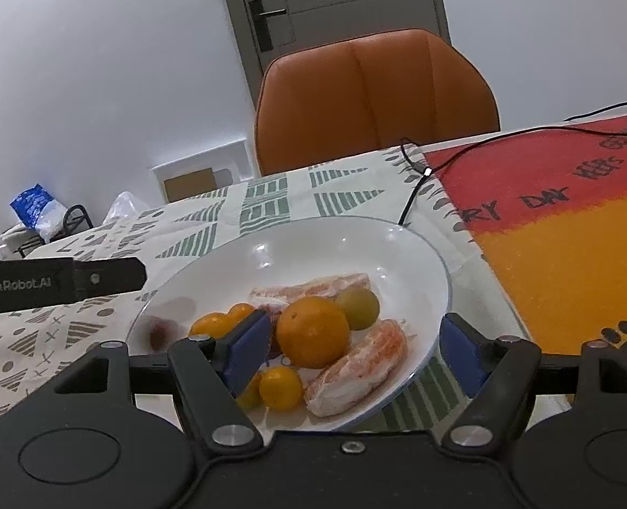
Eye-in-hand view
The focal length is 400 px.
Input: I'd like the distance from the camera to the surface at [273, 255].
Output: 0.318 m
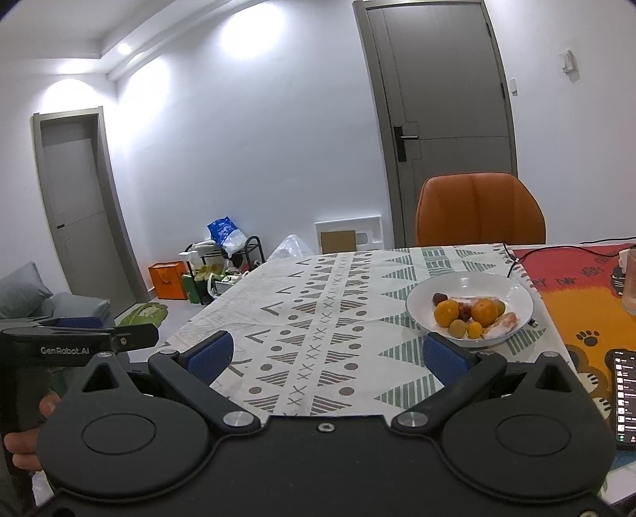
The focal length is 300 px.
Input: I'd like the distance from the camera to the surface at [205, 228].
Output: 2.342 m
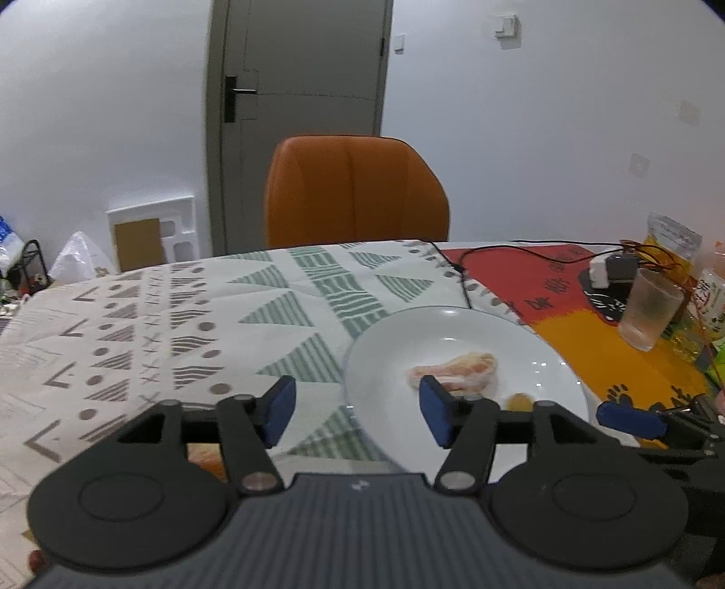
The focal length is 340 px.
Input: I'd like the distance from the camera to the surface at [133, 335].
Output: 0.303 m
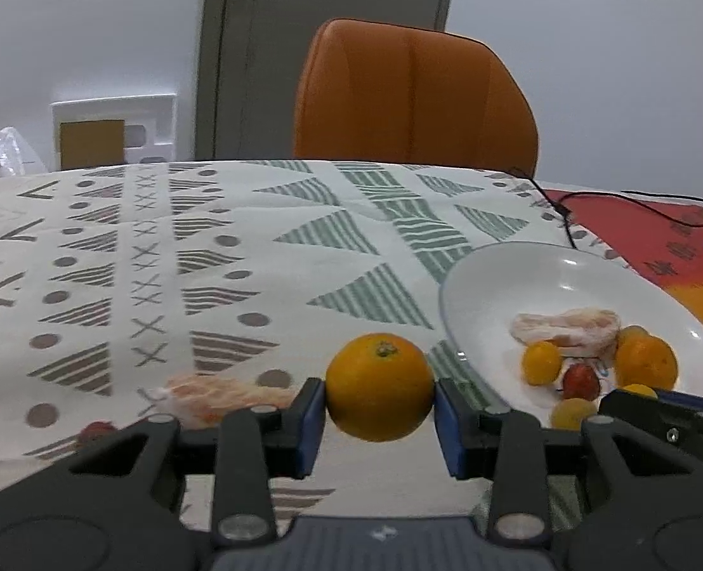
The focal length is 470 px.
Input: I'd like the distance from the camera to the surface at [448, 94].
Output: 0.789 m
